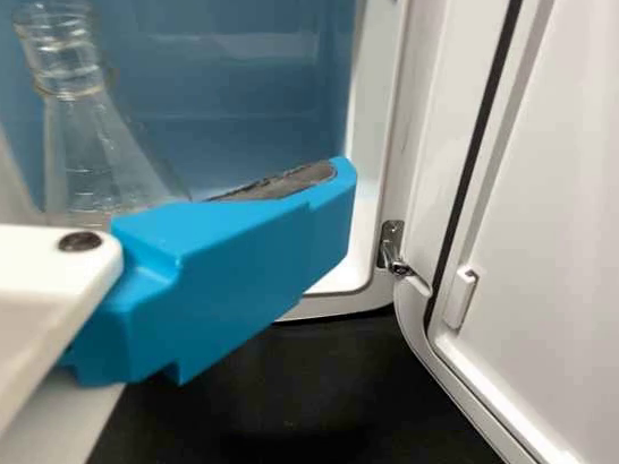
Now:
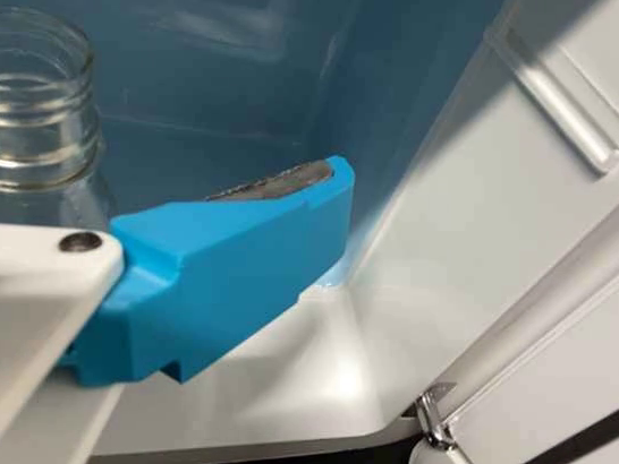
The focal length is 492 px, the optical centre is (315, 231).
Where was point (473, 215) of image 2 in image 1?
[373, 80]
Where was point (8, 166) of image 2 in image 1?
[59, 79]
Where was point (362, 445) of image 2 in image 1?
[358, 307]
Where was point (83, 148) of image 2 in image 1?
[99, 68]
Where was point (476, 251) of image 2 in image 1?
[377, 103]
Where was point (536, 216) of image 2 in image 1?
[388, 52]
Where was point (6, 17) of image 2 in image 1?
[52, 3]
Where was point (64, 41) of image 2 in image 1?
[81, 7]
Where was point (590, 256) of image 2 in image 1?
[418, 62]
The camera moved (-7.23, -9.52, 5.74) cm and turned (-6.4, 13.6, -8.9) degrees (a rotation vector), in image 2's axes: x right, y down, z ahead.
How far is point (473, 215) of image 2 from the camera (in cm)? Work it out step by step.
Match in image 1: (373, 80)
Lens distortion: small
Without the rotation = (373, 80) rotated by (6.4, -13.6, 8.9) degrees = (284, 21)
Shift in y = 21 − 215 = -194 px
Pixels from centre = 21 − 231 = -210 px
Depth = (focal length × move down − pixels from centre × move ahead) / shift = (492 × (-9.52) − (-210) × 5.74) / (-194) = (-4683.84 − (-1205.4)) / (-194) = -3478.44 / (-194) = 17.9 cm
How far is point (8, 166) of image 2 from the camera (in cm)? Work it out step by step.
Match in image 1: (59, 79)
Lens distortion: small
Without the rotation = (59, 79) rotated by (6.4, -13.6, 8.9) degrees = (-93, -75)
Shift in y = -75 − 166 = -241 px
Pixels from centre = -75 − 231 = -306 px
Depth = (focal length × move down − pixels from centre × move ahead) / shift = (492 × (-9.52) − (-306) × 5.74) / (-241) = (-4683.84 − (-1756.44)) / (-241) = -2927.4 / (-241) = 12.1 cm
